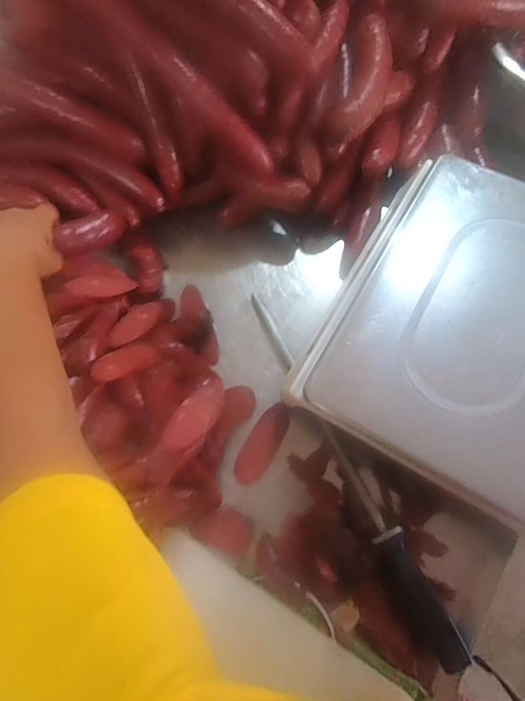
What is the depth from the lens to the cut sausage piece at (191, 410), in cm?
40.6
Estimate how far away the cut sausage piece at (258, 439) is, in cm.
45.1
